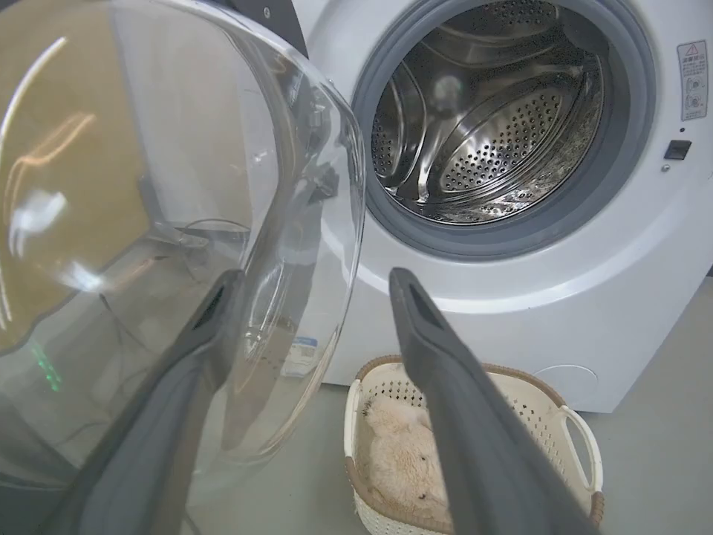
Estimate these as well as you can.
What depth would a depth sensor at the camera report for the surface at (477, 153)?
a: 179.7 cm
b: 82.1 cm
b
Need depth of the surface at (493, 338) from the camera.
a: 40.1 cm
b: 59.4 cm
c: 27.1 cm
b
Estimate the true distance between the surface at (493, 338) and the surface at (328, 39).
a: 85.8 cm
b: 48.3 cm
b
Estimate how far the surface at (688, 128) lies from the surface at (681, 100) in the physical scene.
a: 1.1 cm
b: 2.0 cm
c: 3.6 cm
c
